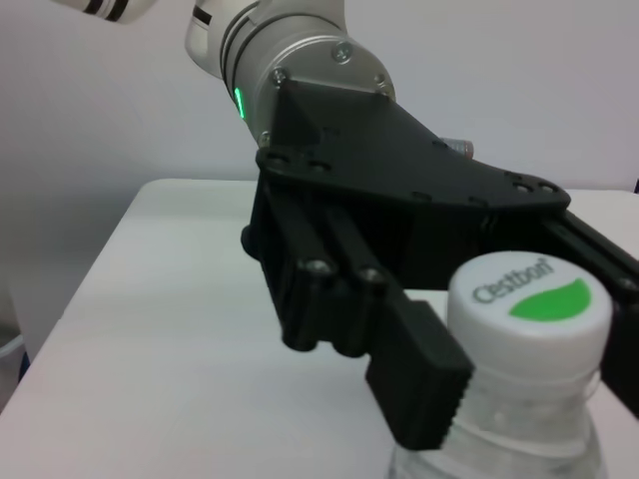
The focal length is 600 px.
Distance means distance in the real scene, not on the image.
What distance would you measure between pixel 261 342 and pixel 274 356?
0.019 m

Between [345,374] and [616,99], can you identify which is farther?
[616,99]

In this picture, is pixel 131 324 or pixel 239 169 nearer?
pixel 131 324

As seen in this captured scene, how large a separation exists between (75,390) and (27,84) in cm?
39.8

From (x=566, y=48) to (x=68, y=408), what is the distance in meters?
0.591

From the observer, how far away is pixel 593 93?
2.242 ft

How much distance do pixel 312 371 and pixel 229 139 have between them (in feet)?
1.164

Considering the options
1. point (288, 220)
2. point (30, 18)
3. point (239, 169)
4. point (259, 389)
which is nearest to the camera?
point (288, 220)

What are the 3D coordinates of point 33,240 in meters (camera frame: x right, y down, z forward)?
(-0.370, 0.000, 0.772)

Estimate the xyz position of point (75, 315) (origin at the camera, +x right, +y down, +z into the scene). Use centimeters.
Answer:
(-20.2, 6.0, 49.1)

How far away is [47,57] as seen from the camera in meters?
0.650

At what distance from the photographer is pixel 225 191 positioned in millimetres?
702

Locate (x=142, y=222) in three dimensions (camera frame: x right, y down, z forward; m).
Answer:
(-0.191, -0.020, 0.630)

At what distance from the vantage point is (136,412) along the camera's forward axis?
40.4 cm

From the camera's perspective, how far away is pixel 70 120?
2.258 feet

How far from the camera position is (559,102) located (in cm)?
68.9

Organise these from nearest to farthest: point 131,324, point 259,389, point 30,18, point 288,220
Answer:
1. point 288,220
2. point 259,389
3. point 131,324
4. point 30,18

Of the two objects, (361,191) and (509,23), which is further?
(509,23)

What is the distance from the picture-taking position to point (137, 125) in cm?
69.4

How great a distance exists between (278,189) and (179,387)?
0.295 meters

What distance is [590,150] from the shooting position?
2.361 feet

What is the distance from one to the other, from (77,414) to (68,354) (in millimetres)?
64

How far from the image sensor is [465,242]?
18.7cm
